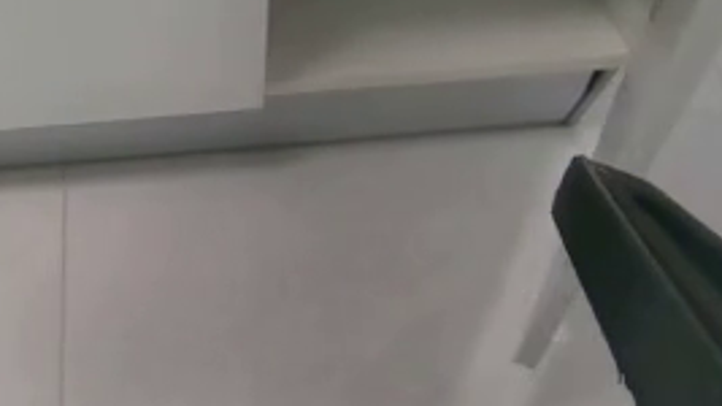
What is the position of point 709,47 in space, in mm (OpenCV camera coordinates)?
(296, -135, 847)

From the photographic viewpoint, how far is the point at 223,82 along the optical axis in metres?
0.85

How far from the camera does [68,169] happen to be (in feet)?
3.13

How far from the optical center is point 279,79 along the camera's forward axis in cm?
89.7

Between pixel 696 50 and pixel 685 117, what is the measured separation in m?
0.29

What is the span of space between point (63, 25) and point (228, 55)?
157 millimetres

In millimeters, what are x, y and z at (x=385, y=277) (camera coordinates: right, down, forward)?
(21, 75, 920)

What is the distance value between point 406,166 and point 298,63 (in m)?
0.19

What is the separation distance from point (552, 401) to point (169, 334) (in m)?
0.36

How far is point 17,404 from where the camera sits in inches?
30.21

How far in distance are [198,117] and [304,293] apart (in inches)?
8.82

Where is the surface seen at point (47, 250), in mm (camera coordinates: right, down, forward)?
(-326, 48, 881)

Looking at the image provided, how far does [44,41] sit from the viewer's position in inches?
30.20

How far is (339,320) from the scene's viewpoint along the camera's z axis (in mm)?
878

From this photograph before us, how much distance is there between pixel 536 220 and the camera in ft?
3.24

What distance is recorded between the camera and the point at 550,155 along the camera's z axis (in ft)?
3.46

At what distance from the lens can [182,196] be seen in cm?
95.0

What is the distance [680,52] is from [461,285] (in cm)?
29.4
